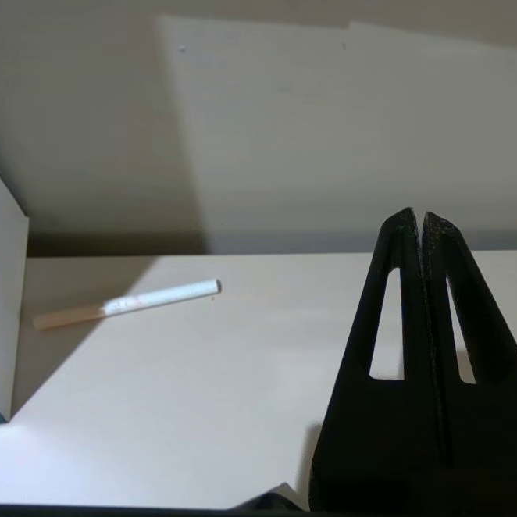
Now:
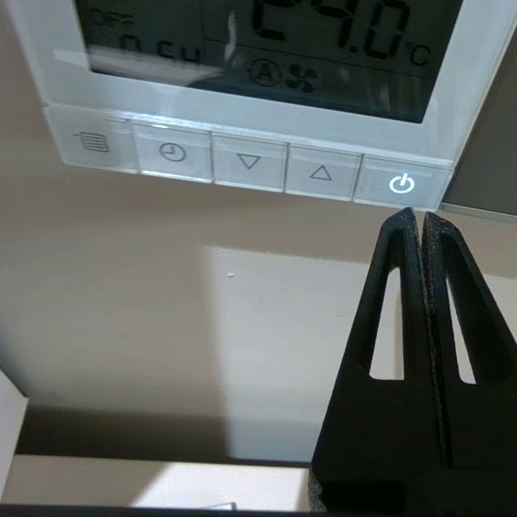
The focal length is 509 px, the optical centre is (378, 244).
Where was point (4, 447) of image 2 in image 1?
[16, 251]
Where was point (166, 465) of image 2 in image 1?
[156, 260]
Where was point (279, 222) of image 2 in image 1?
out of view
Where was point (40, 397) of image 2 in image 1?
[38, 219]
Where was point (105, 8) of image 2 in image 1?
out of view
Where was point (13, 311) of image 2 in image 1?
[2, 113]
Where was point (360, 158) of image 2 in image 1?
out of view
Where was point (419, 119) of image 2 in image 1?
out of view
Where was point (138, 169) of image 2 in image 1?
out of view
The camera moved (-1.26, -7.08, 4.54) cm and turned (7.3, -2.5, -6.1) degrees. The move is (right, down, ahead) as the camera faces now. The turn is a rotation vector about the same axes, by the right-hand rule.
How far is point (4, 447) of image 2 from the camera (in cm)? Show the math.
In image 1: (16, 251)
Lens distortion: small
With the camera's turn undone = (16, 251) rotated by (-7.3, 2.5, 6.1) degrees = (45, 278)
Parallax in y = 278 - 447 = -169 px
Pixels from centre = 278 - 244 = 34 px
Depth = (focal length * move down - pixels from centre * move ahead) / parallax = (509 * (-7.08) - 34 * 4.54) / (-169) = (-3603.72 - 154.36) / (-169) = -3758.08 / (-169) = 22.2 cm
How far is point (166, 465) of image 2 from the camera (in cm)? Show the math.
In image 1: (156, 260)
Lens distortion: small
With the camera's turn undone = (156, 260) rotated by (-7.3, 2.5, 6.1) degrees = (176, 302)
Parallax in y = 302 - 465 = -163 px
Pixels from centre = 302 - 244 = 58 px
Depth = (focal length * move down - pixels from centre * move ahead) / parallax = (509 * (-7.08) - 58 * 4.54) / (-163) = (-3603.72 - 263.32) / (-163) = -3867.04 / (-163) = 23.7 cm
